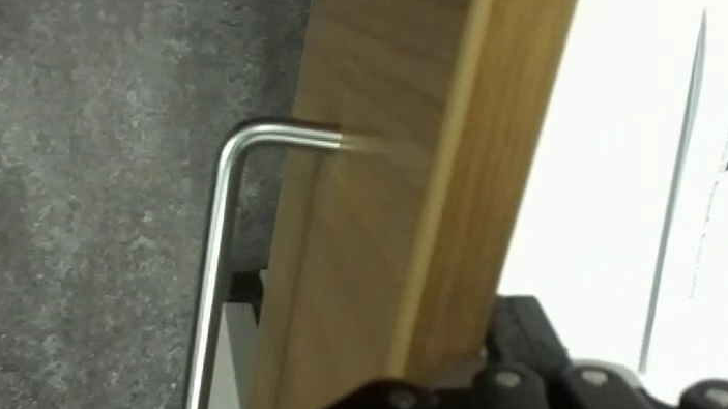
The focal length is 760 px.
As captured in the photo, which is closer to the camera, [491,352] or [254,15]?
[491,352]

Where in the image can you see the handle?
[206,298]

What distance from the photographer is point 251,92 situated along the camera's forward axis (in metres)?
0.980

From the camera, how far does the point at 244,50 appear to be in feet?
3.155

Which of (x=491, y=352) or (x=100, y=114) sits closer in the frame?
(x=491, y=352)

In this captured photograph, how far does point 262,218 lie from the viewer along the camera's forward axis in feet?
3.395

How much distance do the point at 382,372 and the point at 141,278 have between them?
927mm

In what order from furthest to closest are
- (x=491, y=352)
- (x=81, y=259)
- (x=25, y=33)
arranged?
(x=81, y=259), (x=25, y=33), (x=491, y=352)

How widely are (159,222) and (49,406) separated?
31.5cm

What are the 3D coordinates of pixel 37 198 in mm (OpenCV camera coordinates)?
(-412, -7, 962)

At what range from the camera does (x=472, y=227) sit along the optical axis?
0.464 feet

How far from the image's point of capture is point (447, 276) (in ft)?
0.470

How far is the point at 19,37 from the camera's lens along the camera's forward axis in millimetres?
901

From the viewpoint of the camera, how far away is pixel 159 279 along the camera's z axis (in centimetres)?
103.0

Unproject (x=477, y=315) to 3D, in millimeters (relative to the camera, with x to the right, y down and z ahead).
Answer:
(22, 22, 147)

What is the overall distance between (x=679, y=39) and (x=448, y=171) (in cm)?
20.2

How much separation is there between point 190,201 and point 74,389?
321 millimetres

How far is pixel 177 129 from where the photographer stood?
3.196ft
